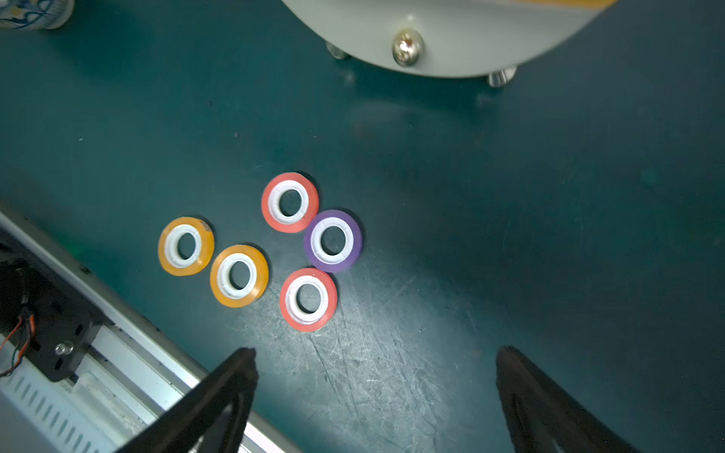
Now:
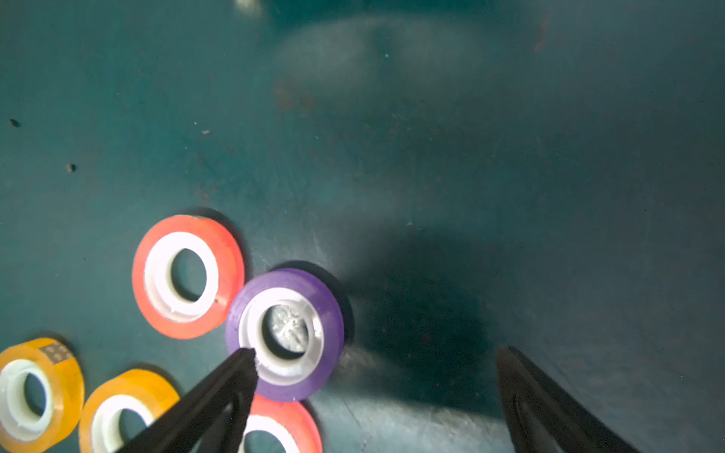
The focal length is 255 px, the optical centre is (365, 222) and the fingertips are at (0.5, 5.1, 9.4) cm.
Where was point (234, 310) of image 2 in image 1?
[310, 224]
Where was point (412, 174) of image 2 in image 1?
[410, 183]
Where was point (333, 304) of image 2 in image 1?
[360, 231]
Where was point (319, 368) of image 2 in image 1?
[345, 261]
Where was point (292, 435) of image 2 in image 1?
[326, 287]
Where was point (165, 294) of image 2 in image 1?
[277, 209]
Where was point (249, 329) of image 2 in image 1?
[316, 234]
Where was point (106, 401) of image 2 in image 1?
[231, 255]
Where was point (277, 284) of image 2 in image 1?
[335, 216]
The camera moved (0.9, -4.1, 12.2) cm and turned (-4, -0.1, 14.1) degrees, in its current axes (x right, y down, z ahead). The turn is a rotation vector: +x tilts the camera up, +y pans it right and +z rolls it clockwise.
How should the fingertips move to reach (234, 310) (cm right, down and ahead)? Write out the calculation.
In image 1: (310, 224)
Lens distortion: small
Without the rotation = (310, 224) rotated by (4, 0.1, -14.1) degrees = (310, 220)
Disparity in y = 220 - 310 = -90 px
Pixels from centre = 220 - 222 = -2 px
Depth = (focal length * move down - pixels from centre * move ahead) / disparity = (255 * (-4.1) - (-2) * 12.2) / (-90) = (-1045.5 - (-24.4)) / (-90) = -1021.1 / (-90) = 11.3 cm
Right of the camera: about -5.8 cm
Down from the camera: about 3.7 cm
From the fingertips = (right, down, depth) - fingertips = (-5.8, 3.7, 11.3) - (0.5, 5.1, 9.4) = (-6.3, -1.4, 1.9) cm
If I closed now, would that point be between the fingertips? no
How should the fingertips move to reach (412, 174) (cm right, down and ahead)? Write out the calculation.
In image 1: (410, 183)
Lens distortion: small
Without the rotation = (410, 183) rotated by (4, 0.1, -14.1) degrees = (398, 155)
Disparity in y = 155 - 174 = -19 px
Pixels from centre = 155 - 222 = -67 px
Depth = (focal length * move down - pixels from centre * move ahead) / disparity = (255 * (-4.1) - (-67) * 12.2) / (-19) = (-1045.5 - (-817.4)) / (-19) = -228.1 / (-19) = 12.0 cm
Right of the camera = (x - centre x) * depth / focal length = (412 - 365) * 12.0 / 255 = 2.2 cm
Down from the camera = (y - centre y) * depth / focal length = (174 - 222) * 12.0 / 255 = -2.3 cm
From the fingertips = (right, down, depth) - fingertips = (2.2, -2.3, 12.0) - (0.5, 5.1, 9.4) = (1.7, -7.4, 2.6) cm
If I closed now, would that point be between the fingertips? no
